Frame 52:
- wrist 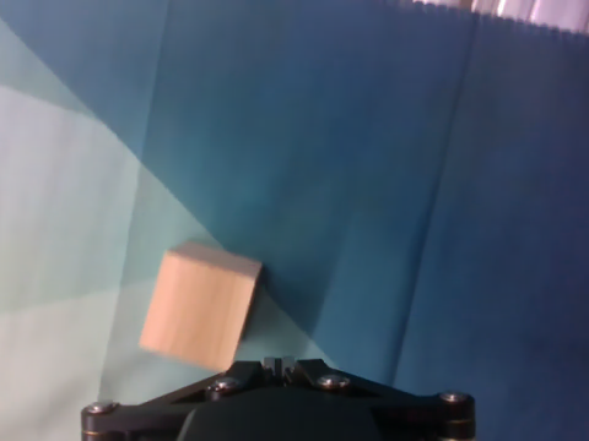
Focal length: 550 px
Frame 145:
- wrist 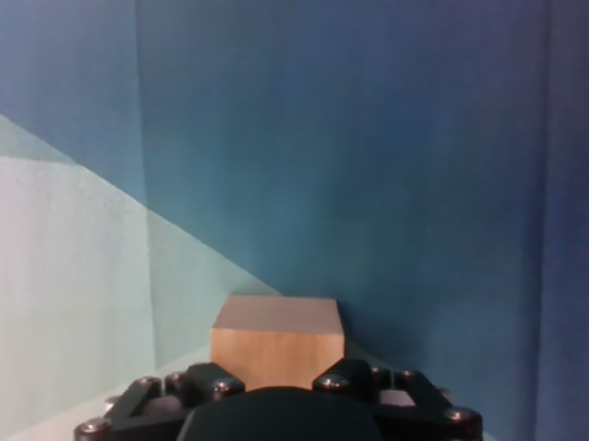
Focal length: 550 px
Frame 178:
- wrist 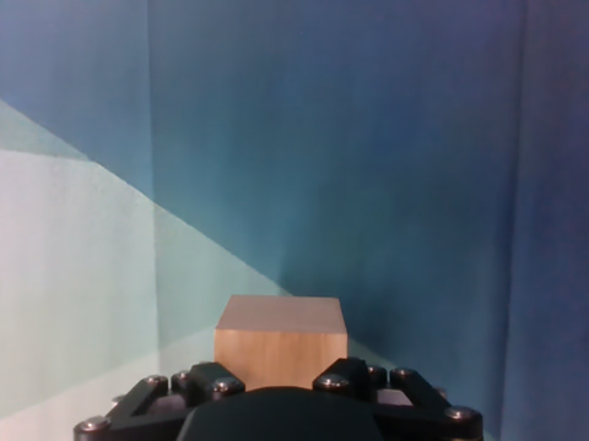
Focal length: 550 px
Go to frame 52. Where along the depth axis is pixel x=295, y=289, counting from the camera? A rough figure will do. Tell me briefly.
I'd say 15 in.
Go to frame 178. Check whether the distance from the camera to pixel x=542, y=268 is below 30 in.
yes
